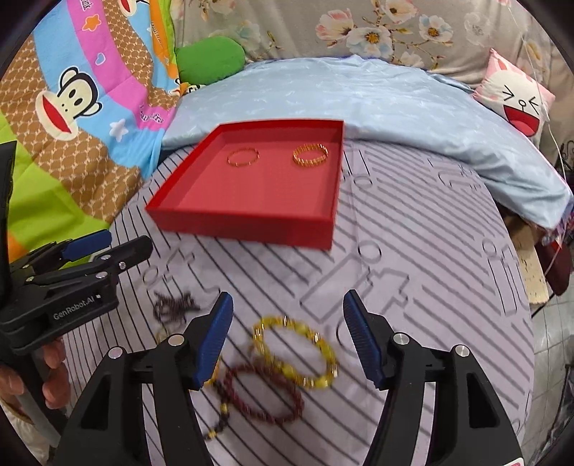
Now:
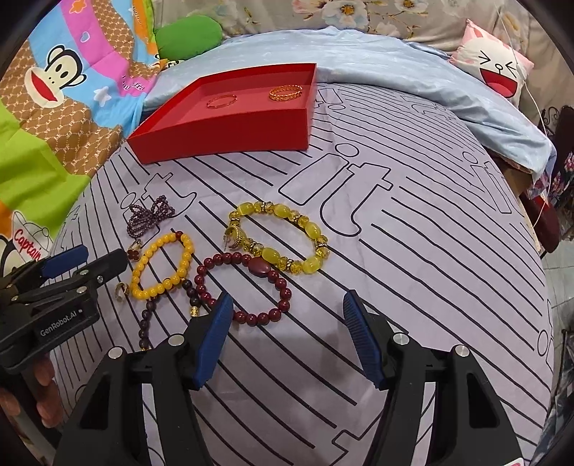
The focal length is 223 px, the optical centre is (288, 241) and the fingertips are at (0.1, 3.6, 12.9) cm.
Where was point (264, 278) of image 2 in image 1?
[283, 388]
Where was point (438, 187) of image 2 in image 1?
[451, 297]
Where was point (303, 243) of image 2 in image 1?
[318, 361]
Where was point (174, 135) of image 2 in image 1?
[196, 217]
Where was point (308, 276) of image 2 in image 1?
[320, 391]
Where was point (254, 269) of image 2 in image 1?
[274, 380]
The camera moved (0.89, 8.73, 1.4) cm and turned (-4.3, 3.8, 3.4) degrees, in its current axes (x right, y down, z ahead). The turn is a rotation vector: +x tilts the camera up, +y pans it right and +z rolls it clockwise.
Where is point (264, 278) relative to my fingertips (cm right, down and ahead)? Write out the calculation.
Match in image 1: (283, 388)
Lens distortion: too large to triangulate
Estimated depth ~ 15.4 cm
Right of the camera = (x - centre x) * depth / focal length = (264 - 288) * 15.4 / 223 = -1.7 cm
Down from the camera = (y - centre y) * depth / focal length = (278 - 241) * 15.4 / 223 = 2.6 cm
Offset = (right, down, depth) - fingertips = (-1.7, 2.6, 15.4) - (0.1, 3.6, 12.9) = (-1.8, -1.0, 2.5) cm
Between the fingers? no
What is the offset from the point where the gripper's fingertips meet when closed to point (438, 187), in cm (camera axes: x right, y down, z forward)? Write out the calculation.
Match in image 1: (451, 297)
Lens distortion: too large to triangulate
Estimated depth ~ 18.0 cm
Right of the camera ~ 15.0 cm
Down from the camera ~ -5.3 cm
Offset = (right, down, depth) - fingertips = (15.0, -5.3, 18.0) - (0.1, 3.6, 12.9) = (14.9, -8.9, 5.1) cm
Between the fingers? no
